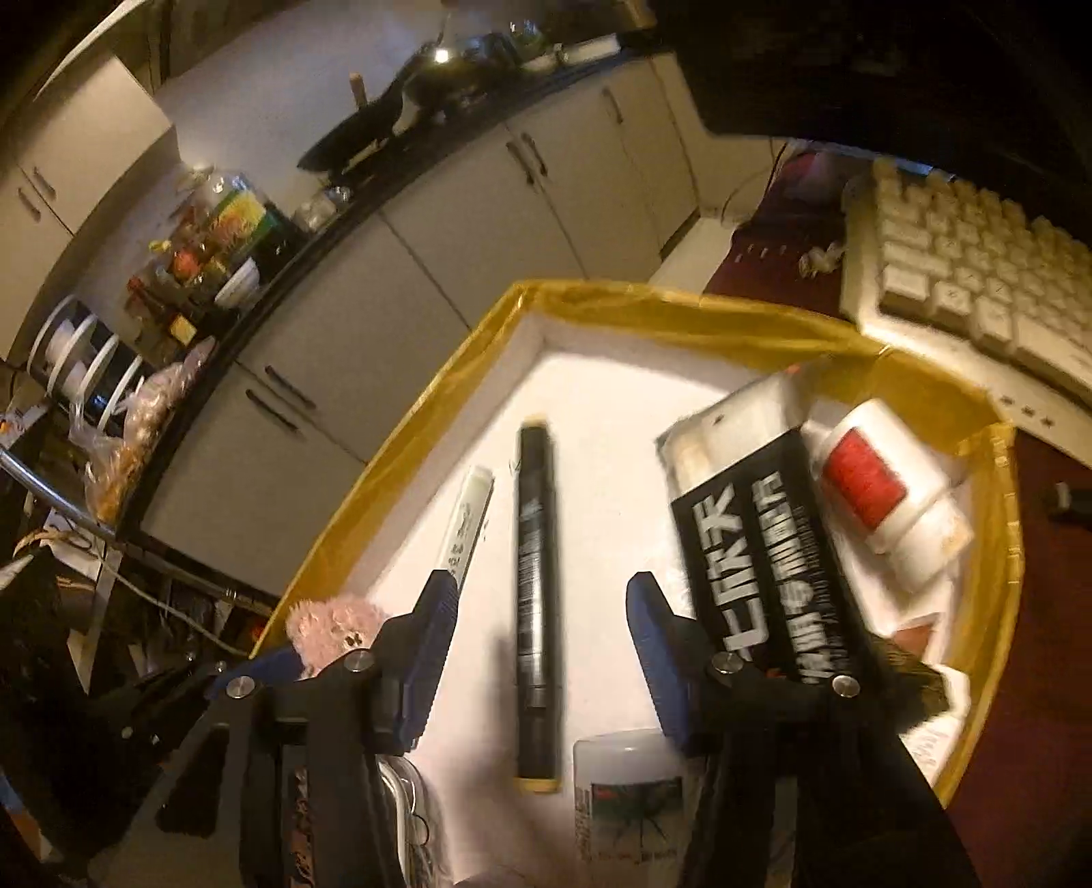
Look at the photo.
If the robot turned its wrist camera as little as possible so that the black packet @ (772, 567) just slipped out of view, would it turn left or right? left
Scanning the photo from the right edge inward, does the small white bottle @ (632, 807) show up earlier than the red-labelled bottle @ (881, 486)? no
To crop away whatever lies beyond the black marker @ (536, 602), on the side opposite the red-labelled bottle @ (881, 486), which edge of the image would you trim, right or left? left
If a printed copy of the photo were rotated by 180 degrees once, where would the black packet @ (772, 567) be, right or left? left
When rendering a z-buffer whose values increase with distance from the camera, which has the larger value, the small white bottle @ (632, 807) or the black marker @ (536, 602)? the black marker
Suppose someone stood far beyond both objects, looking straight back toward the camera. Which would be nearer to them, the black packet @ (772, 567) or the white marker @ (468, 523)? the white marker
